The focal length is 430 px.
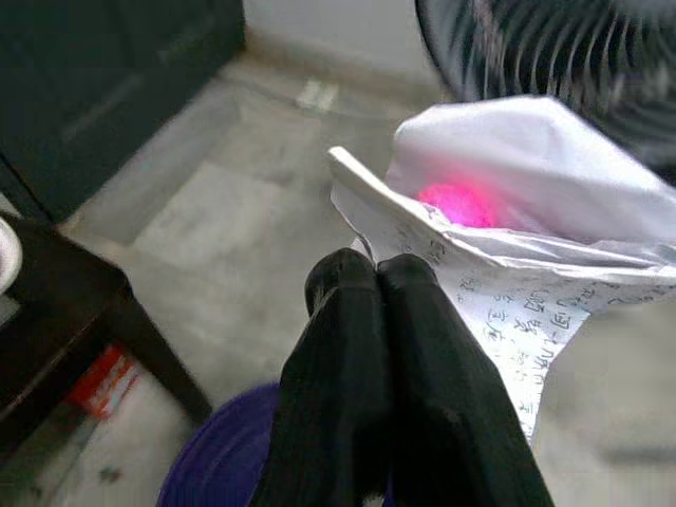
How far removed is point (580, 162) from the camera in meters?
0.10

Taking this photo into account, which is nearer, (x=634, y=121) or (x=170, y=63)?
(x=634, y=121)

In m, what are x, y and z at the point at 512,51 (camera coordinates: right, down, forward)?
(0.113, -0.127, 0.276)

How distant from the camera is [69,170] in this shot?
2.789 feet

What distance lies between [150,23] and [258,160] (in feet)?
1.14

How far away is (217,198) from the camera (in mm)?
935

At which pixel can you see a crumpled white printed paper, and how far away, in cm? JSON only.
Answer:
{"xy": [507, 254], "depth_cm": 10.7}

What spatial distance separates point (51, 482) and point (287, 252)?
52.4 centimetres

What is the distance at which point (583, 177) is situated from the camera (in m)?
0.10

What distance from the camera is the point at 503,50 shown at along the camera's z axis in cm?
27.6

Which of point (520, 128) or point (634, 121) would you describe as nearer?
point (520, 128)

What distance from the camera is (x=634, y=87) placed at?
0.27 m

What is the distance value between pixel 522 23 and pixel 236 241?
2.313 feet

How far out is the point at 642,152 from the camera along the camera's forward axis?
11.11 inches

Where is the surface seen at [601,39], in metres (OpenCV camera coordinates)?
(0.157, -0.124, 0.255)

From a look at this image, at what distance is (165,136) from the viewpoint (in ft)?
3.38

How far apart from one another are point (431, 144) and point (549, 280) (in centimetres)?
4.5

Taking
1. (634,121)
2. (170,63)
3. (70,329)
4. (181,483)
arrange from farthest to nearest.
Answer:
(170,63), (181,483), (70,329), (634,121)
